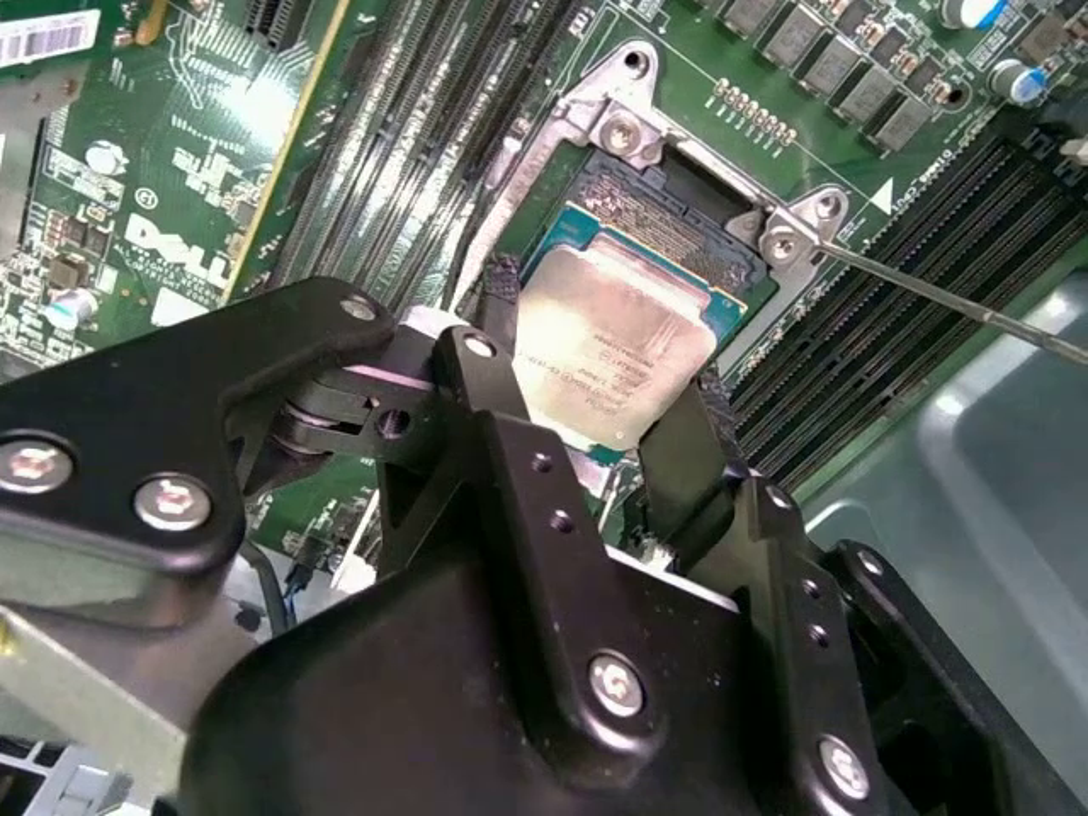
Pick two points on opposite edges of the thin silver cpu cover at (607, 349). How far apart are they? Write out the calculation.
Physical span ≈ 4.1 cm
Edge pixels: (521, 299), (679, 392)
Span in pixels = sqrt((679 - 521)^2 + (392 - 299)^2) = 183 px
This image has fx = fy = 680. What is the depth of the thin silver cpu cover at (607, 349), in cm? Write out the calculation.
Depth = focal length * physical span / span in pixels = 680 * 4.1 / 183 = 15.2 cm
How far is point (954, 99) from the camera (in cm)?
14.3
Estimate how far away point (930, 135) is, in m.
0.148
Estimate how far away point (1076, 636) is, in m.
0.131
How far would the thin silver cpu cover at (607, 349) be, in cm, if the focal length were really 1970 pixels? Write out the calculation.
Depth = focal length * physical span / span in pixels = 1970 * 4.1 / 183 = 44.1 cm
